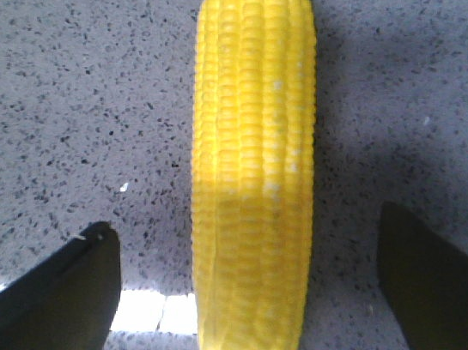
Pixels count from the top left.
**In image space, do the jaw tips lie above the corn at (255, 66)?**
no

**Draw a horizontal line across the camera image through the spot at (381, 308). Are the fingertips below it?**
no

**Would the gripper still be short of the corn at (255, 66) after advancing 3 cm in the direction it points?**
yes

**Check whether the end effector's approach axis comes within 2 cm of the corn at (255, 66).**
no

